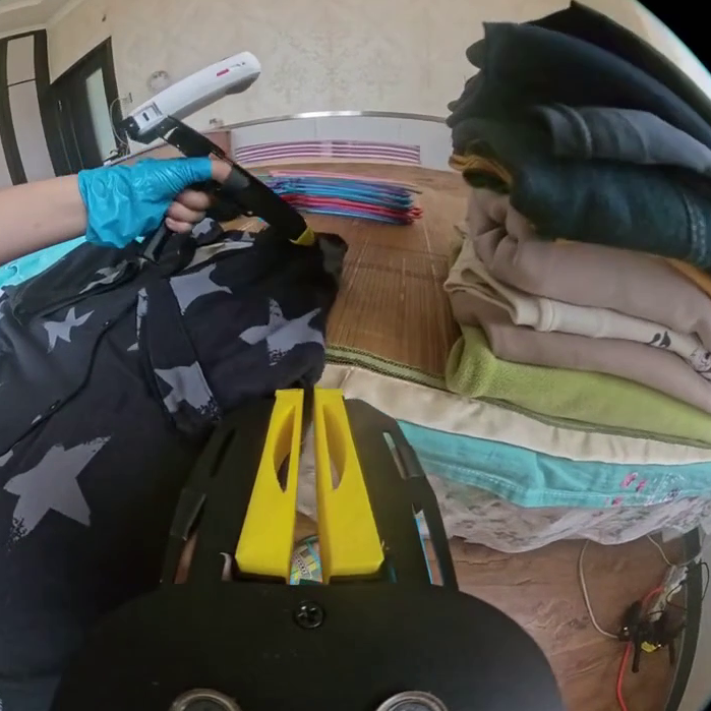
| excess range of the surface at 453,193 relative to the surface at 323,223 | 0.455 meters |
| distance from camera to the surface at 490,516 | 0.295 meters |
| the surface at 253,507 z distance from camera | 0.062 meters |
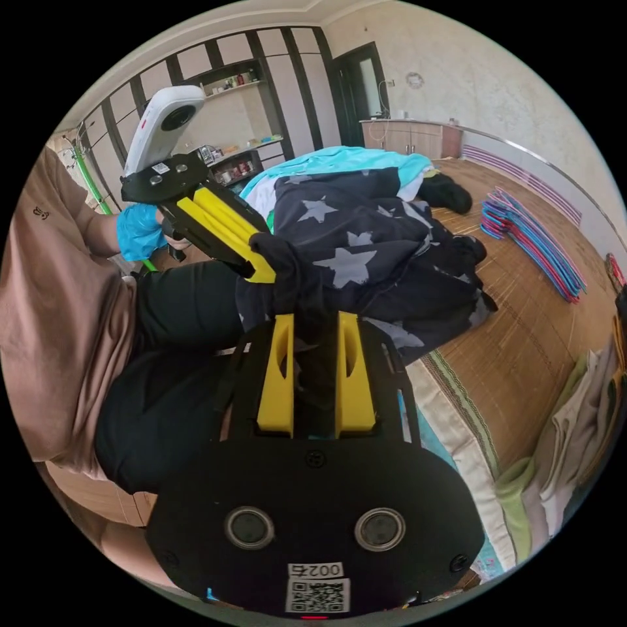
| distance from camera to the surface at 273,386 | 0.071 meters |
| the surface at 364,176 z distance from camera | 0.356 meters |
